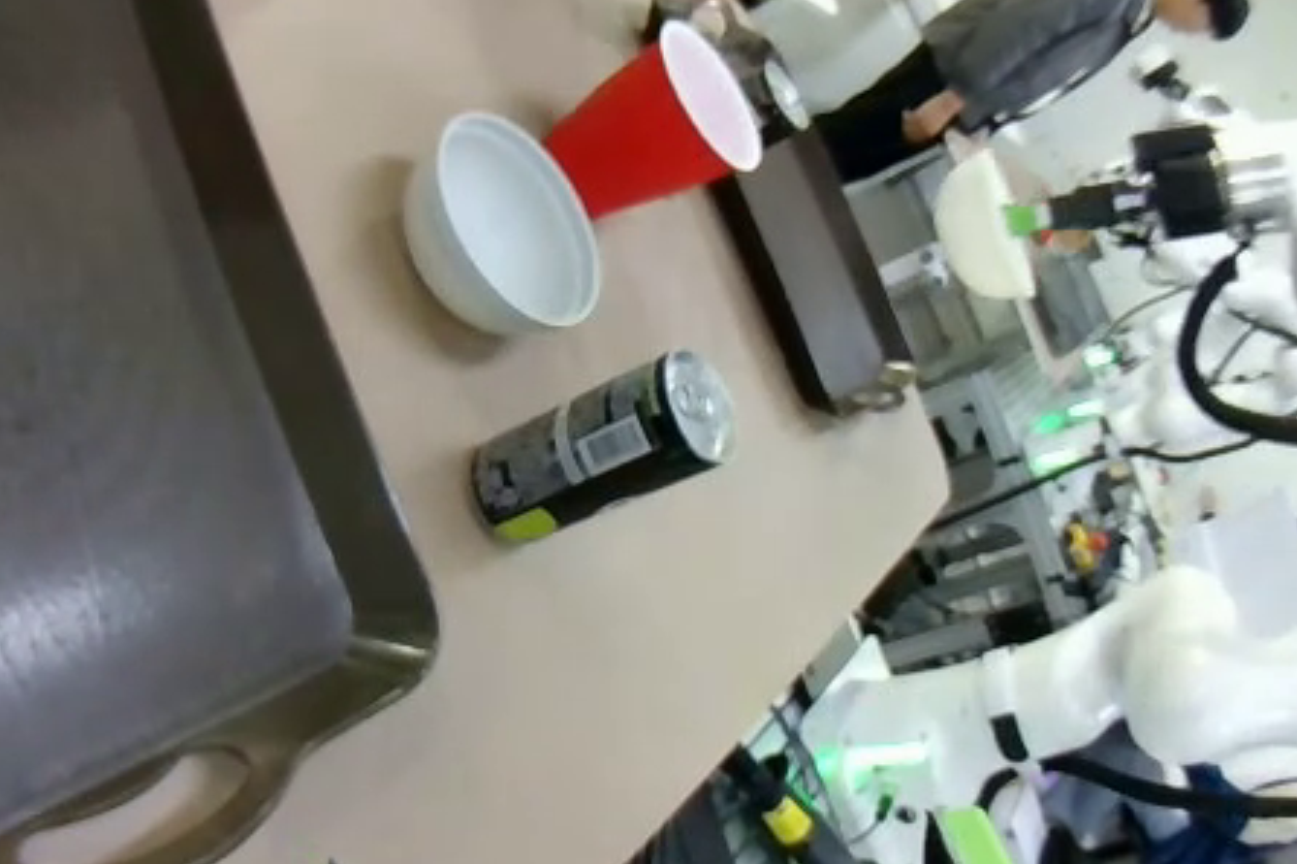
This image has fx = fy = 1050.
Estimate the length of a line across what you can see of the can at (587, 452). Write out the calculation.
Physical span ≈ 12.3 cm
Endpoints: (476, 498), (727, 396)
Span in the image = √((727 − 476)² + (498 − 396)²) = 271 px
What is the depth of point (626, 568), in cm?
58.1
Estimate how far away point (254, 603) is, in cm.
37.8
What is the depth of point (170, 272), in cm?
38.8
